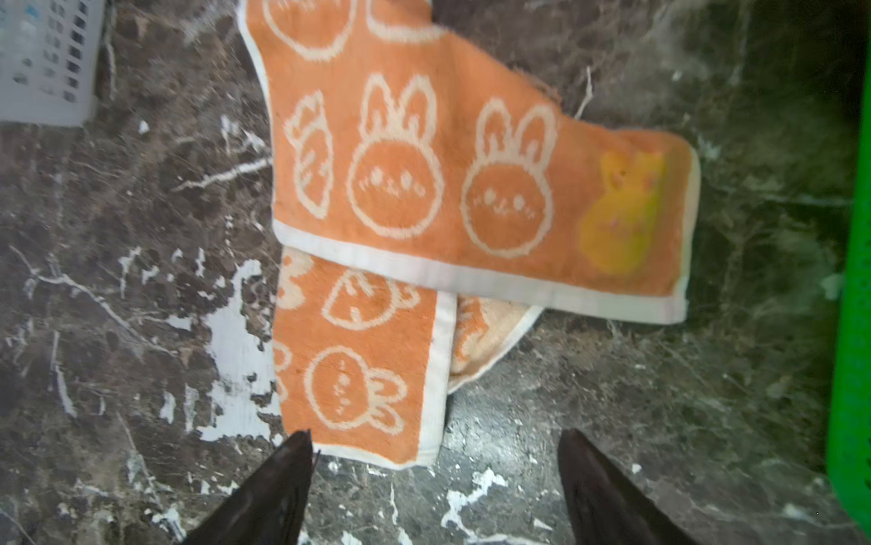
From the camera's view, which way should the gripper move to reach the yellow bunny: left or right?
right
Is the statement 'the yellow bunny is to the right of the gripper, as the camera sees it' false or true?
true
